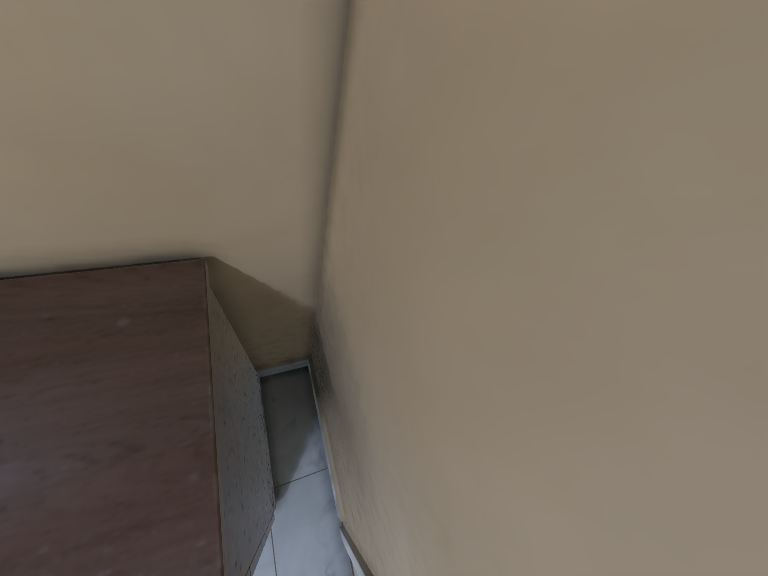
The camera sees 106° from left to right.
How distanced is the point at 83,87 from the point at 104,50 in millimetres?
39

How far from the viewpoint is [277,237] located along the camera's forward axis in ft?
1.51

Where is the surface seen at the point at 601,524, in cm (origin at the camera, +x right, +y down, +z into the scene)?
(7.6, 8.3, 10.2)

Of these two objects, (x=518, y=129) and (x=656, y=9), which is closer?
(x=656, y=9)

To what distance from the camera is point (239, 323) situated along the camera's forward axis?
2.242 ft

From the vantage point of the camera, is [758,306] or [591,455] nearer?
[758,306]

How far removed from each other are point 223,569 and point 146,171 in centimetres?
40.9

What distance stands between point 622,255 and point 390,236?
0.17m

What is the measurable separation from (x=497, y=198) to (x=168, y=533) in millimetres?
413

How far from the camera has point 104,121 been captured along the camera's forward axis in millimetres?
258

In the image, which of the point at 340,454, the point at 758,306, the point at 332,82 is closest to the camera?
the point at 758,306

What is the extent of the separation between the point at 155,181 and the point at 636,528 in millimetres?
445

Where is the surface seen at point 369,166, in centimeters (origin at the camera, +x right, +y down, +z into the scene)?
(-1.3, -10.5, 25.3)

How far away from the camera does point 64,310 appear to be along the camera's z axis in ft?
1.17

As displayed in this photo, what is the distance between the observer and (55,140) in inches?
10.22

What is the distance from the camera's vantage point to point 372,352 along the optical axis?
333mm

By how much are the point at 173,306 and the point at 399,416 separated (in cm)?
32.9

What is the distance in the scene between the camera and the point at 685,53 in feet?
0.21

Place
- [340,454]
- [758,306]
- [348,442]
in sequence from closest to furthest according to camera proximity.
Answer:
[758,306] < [348,442] < [340,454]

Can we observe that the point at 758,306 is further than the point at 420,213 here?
No

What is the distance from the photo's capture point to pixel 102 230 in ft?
1.16

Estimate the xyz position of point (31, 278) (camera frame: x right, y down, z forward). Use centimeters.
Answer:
(-43.8, -1.2, 36.3)

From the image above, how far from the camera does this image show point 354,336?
0.40 m
